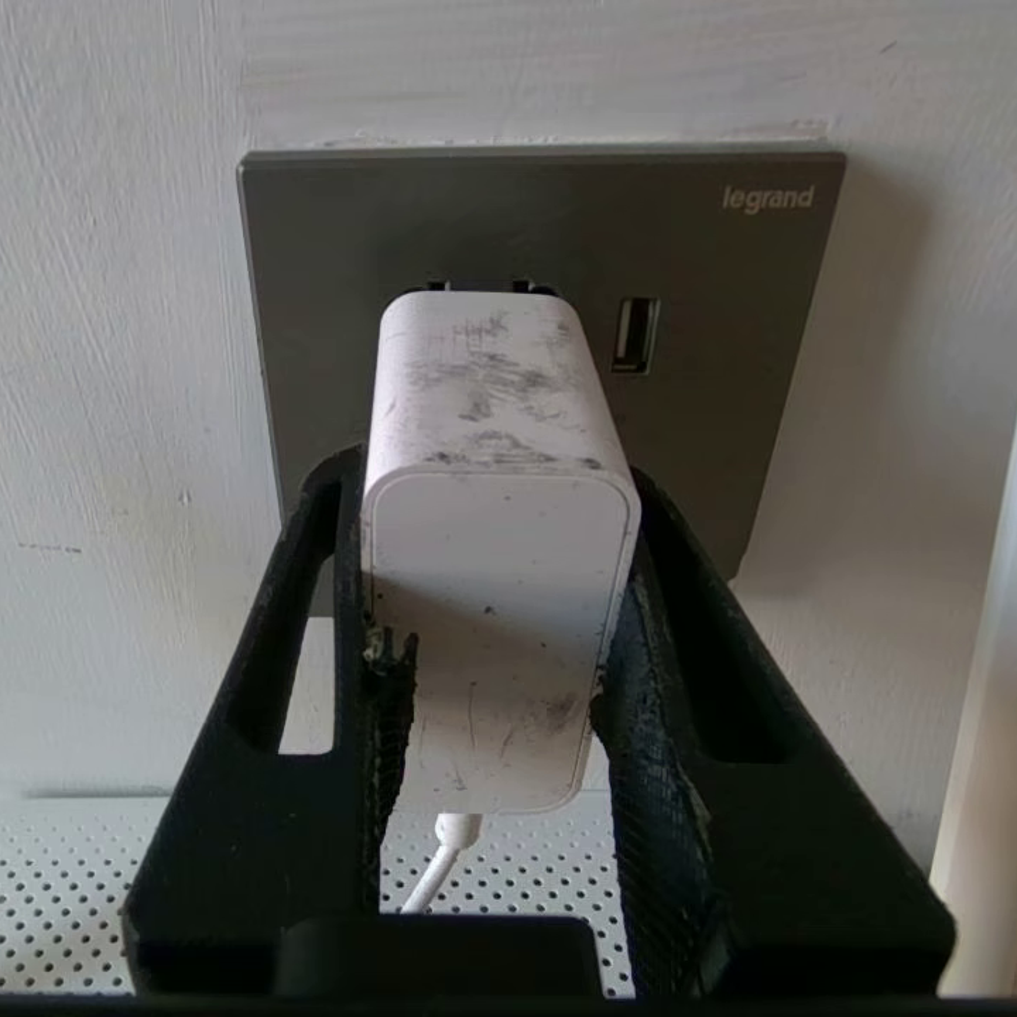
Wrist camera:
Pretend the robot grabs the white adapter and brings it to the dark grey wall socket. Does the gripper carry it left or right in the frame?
Right.
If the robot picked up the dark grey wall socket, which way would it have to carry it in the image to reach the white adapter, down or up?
Down.
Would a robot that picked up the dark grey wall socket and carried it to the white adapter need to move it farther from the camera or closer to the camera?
Closer.
